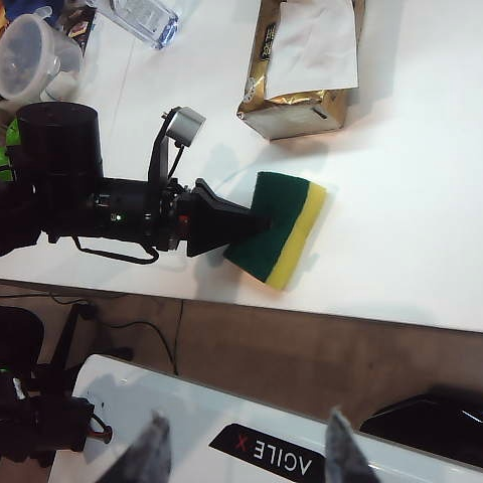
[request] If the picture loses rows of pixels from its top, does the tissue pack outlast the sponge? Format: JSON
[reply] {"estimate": "no"}
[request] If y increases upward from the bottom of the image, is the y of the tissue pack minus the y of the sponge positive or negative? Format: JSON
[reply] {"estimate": "positive"}
